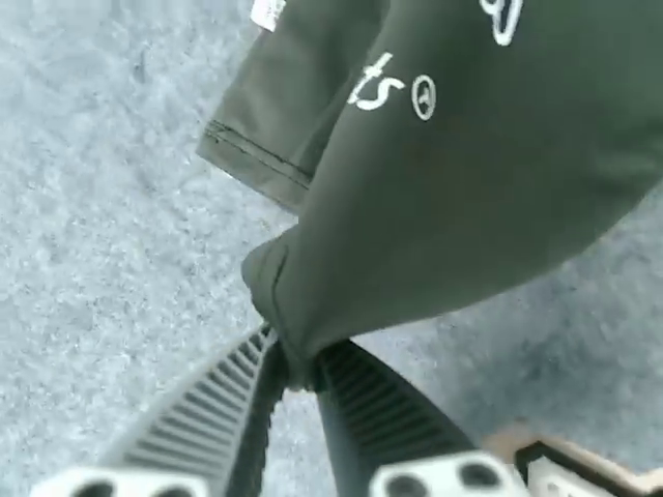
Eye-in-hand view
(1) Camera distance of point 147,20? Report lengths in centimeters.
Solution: 25.2cm.
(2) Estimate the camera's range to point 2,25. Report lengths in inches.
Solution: 10.4in.
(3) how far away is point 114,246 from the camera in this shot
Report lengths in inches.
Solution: 10.5in.
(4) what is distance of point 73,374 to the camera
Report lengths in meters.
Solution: 0.281m.
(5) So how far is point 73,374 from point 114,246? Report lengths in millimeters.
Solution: 83mm.
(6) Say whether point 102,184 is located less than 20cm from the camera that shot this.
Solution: No.
